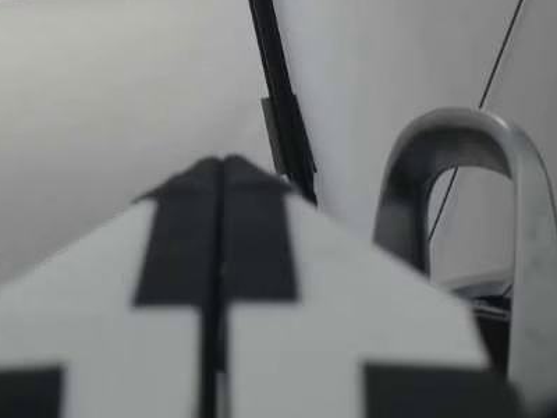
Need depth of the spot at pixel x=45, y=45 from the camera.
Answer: 1030mm.
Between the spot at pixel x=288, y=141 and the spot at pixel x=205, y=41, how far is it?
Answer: 271mm.
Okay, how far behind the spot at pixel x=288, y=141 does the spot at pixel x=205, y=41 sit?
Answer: 208mm.
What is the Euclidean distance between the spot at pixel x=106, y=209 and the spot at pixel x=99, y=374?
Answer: 996mm.
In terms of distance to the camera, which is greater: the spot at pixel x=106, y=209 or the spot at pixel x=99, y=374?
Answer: The spot at pixel x=106, y=209.
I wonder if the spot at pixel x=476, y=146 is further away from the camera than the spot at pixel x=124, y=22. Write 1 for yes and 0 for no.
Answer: 0
